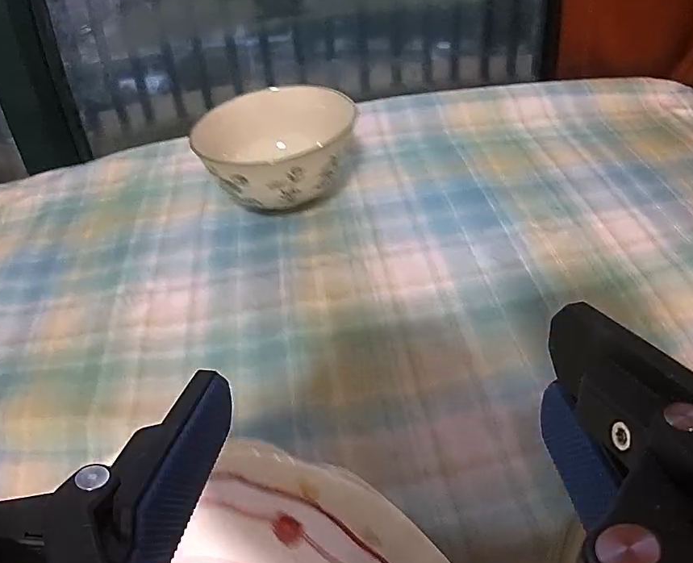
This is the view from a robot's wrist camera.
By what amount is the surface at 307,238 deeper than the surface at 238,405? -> Approximately 9.2 cm
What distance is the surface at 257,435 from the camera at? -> Approximately 24.6 cm
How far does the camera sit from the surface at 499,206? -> Approximately 36.1 cm
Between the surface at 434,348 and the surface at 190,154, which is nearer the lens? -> The surface at 434,348
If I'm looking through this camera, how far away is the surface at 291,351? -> Approximately 28.4 cm
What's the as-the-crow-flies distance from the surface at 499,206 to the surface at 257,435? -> Approximately 24.1 cm
